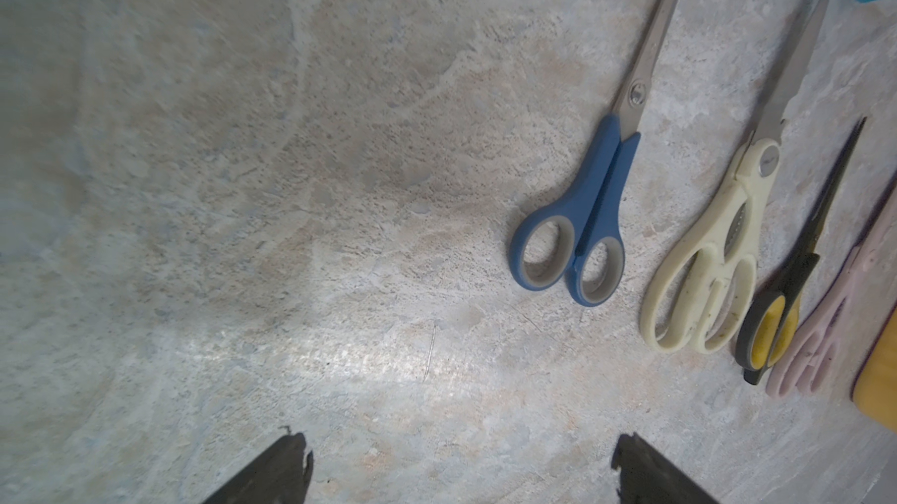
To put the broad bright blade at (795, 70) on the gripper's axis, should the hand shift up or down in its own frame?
Up
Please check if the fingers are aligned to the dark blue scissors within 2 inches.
No
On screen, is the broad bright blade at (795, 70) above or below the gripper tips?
Above
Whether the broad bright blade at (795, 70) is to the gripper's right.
Yes
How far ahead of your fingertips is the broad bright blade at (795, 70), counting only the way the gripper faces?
5.3 inches
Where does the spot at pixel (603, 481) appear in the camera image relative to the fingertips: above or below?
Below
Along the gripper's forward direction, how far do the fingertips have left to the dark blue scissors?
3.1 inches
